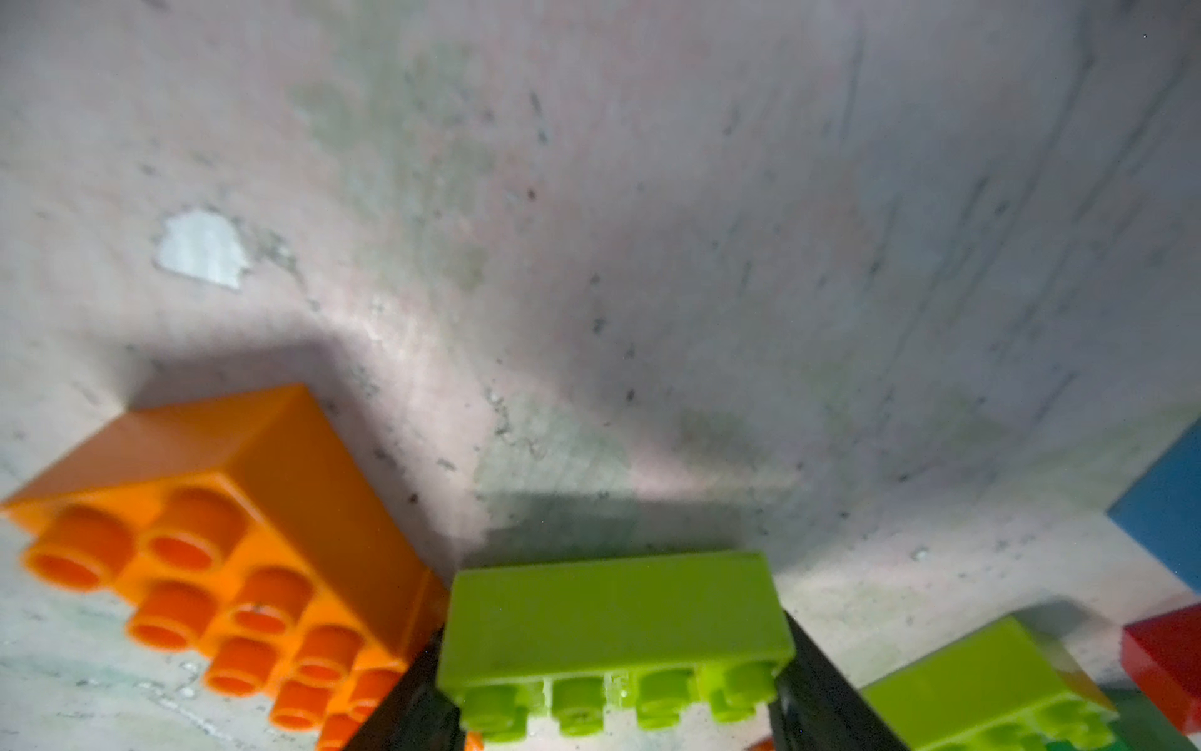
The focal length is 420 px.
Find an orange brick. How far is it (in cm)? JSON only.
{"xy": [214, 509], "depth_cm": 5.6}
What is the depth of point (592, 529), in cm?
9.2
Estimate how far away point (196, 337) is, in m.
0.06
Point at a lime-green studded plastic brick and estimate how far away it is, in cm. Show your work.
Pixel: (665, 632)
Edges: (440, 659), (789, 634)
Size in the image = √((789 − 440)² + (659 − 634)²) = 350 px
Actual size ≈ 5.9 cm
Distance from the camera = focal length × actual size ÷ size in the image = 420 × 5.9 ÷ 350 = 7.1 cm
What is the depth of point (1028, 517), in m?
0.10
